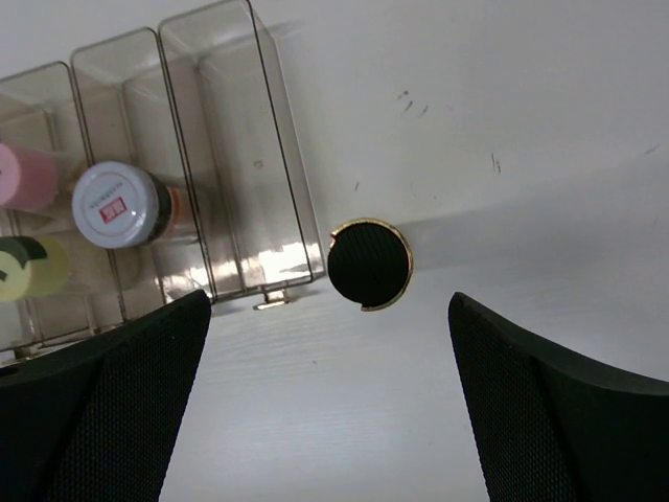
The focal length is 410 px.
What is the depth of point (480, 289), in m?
0.35
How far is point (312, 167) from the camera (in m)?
0.36
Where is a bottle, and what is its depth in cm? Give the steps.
Location: (123, 208)
Edge pixels: (130, 166), (136, 245)
Size in pixels = √((136 − 130)² + (245 − 166)²) = 79 px
Real size ≈ 5.6 cm
Distance = focal length × real size ÷ size in pixels = 410 × 5.6 ÷ 79 = 29.1 cm
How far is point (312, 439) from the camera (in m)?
0.37
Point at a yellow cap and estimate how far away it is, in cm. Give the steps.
Location: (33, 261)
Edge pixels: (35, 237), (35, 297)
Size in pixels = 297 − 237 = 60 px
Real size ≈ 4.3 cm
Distance = focal length × real size ÷ size in pixels = 410 × 4.3 ÷ 60 = 29.4 cm
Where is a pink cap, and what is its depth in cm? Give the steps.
Location: (28, 173)
Edge pixels: (29, 150), (29, 210)
Size in pixels = 210 − 150 = 60 px
Real size ≈ 4.4 cm
Distance = focal length × real size ÷ size in pixels = 410 × 4.4 ÷ 60 = 30.1 cm
